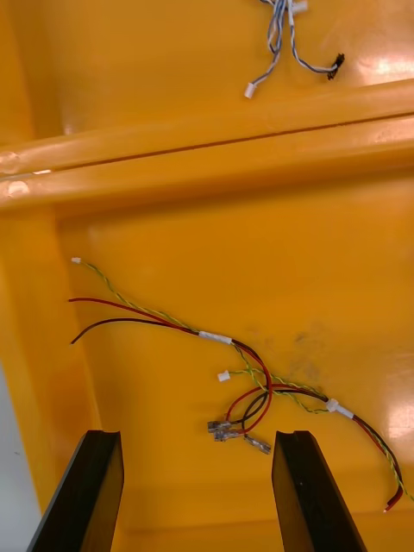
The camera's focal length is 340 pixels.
distance camera point [233, 225]
(Unit: inches) Roughly is fine.
9

distance camera point [74, 446]
(Unit: inches) Roughly is fine.
9

distance camera point [279, 230]
(Unit: inches) Roughly is fine.
9

distance camera point [340, 297]
(Unit: inches) Roughly is fine.
9

